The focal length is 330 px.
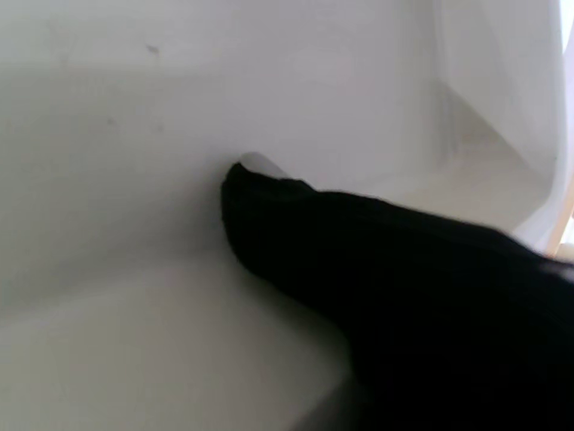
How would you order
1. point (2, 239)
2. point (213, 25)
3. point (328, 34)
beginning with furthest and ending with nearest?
1. point (328, 34)
2. point (213, 25)
3. point (2, 239)

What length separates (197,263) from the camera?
123 millimetres

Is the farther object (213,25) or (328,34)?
(328,34)

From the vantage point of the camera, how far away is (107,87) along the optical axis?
0.102 meters

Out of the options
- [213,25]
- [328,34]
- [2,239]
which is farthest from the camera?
[328,34]

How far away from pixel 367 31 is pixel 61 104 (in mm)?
130

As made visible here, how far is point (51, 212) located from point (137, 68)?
0.050 meters

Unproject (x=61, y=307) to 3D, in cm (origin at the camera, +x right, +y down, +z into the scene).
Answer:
(-6.9, 2.8, 10.4)

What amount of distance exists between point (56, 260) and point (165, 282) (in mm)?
32

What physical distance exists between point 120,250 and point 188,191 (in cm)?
2.9

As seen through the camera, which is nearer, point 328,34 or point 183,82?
point 183,82

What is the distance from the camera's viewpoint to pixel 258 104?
0.131 metres

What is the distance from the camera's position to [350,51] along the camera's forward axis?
0.494 feet

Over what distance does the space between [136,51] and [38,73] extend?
0.088 feet

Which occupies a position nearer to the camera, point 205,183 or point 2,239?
point 2,239

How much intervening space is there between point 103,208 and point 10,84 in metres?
0.039

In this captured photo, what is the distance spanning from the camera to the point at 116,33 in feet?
0.330

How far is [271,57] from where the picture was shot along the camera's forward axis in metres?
0.130

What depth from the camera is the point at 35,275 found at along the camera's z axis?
10.0cm

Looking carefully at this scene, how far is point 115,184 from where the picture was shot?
0.353ft

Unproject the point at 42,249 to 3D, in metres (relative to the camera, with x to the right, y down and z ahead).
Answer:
(-0.071, 0.010, 0.100)

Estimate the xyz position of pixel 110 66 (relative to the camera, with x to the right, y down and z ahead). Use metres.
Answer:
(-0.053, -0.045, 0.101)

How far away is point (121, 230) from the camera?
11.0cm
